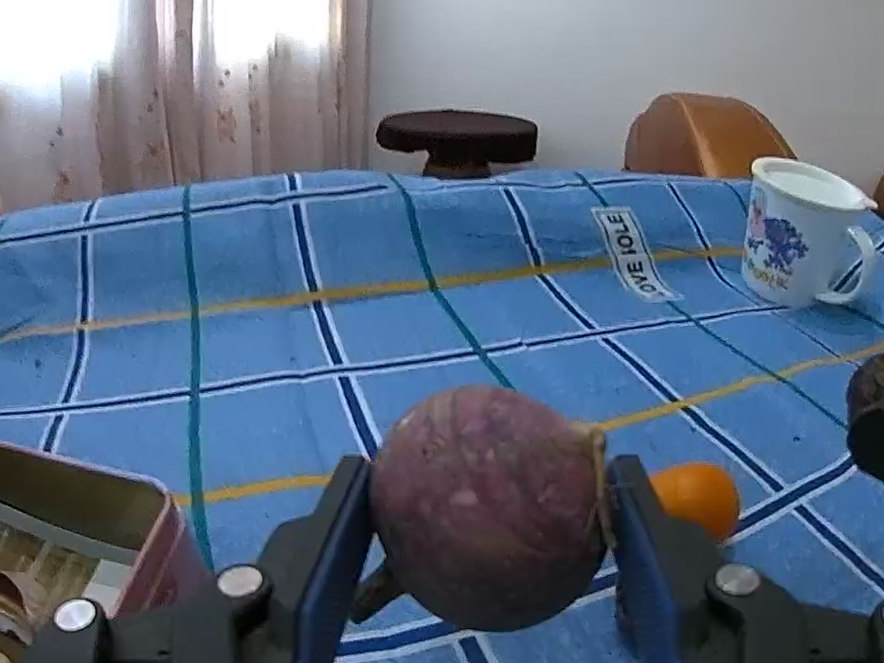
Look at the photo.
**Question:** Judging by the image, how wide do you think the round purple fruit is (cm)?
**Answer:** 4.3

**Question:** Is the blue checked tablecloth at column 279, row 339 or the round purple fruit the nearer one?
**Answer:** round purple fruit

